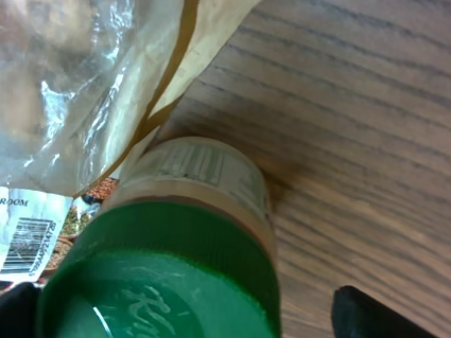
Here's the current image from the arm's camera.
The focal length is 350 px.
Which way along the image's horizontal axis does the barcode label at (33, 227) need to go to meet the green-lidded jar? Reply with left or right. Right
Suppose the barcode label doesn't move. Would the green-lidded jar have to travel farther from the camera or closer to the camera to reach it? Farther
